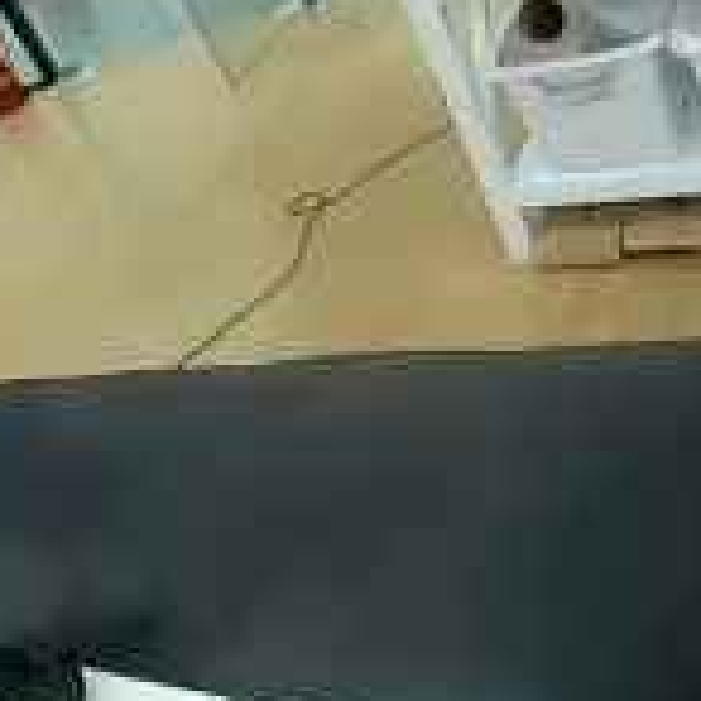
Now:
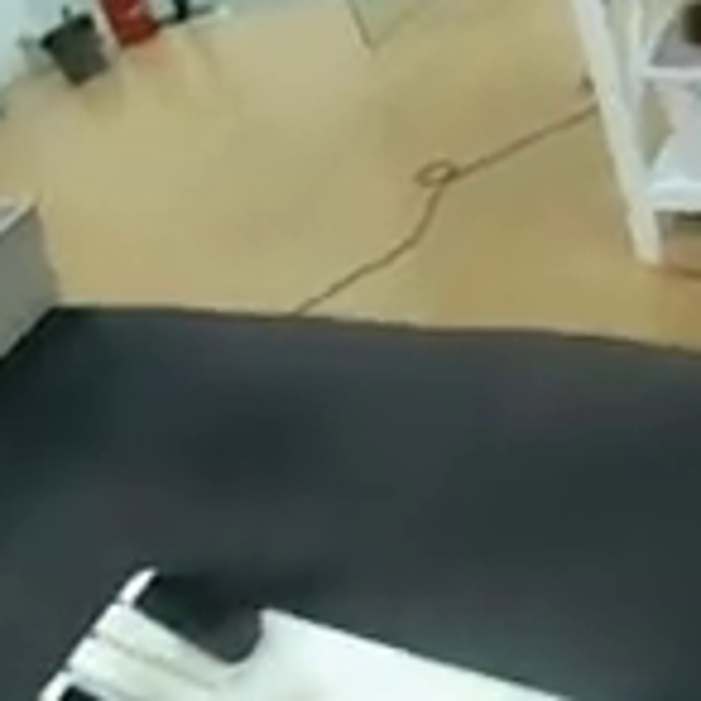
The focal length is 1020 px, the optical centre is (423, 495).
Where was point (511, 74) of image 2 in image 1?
[369, 95]
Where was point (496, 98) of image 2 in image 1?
[359, 120]
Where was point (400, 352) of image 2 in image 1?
[209, 396]
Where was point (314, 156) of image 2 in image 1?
[186, 202]
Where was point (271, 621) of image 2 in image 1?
[91, 680]
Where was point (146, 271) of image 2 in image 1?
[35, 339]
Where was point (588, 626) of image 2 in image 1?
[386, 645]
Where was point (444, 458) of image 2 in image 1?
[248, 495]
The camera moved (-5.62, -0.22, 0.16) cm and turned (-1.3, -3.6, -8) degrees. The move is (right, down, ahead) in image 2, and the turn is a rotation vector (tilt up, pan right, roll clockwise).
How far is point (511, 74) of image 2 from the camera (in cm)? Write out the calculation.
Same point in image 1: (369, 95)
Lens distortion: too large to triangulate
Depth by eye ≈ 259.4 cm
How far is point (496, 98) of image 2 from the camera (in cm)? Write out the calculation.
Same point in image 1: (359, 120)
Lens distortion: too large to triangulate
Depth by eye ≈ 251.4 cm
